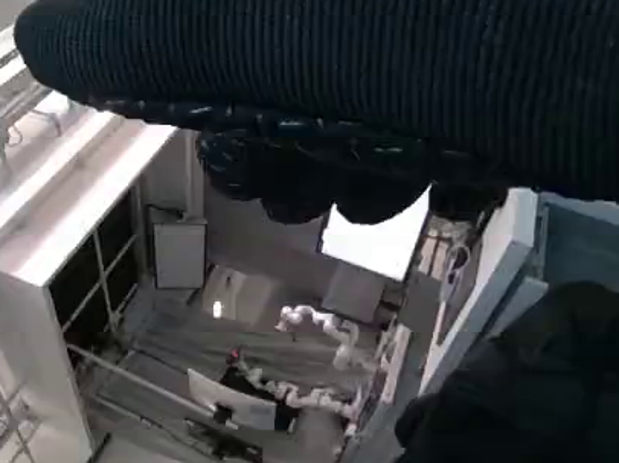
What distance is point (435,19) from the camera at? [centimetres] Roughly is fine. -> ~6cm.
Judging from the image, how far is point (352,52) from point (435,19)? [centimetres] Roughly is fine. -> ~1cm.
Taking depth into account, what's the distance between point (339,52) and point (130,75)? [centimetres] Roughly is fine. -> ~3cm.
How far would I have to move to get from point (102,63) to point (372,49) in a straight line? [centimetres] Roughly is fine. -> ~3cm.
Depth reading at point (130,75)? [centimetres] Roughly is fine. -> ~8cm.
How far does point (102,63) lie from the point of view of this shot? [centimetres] Roughly is fine. -> ~8cm.
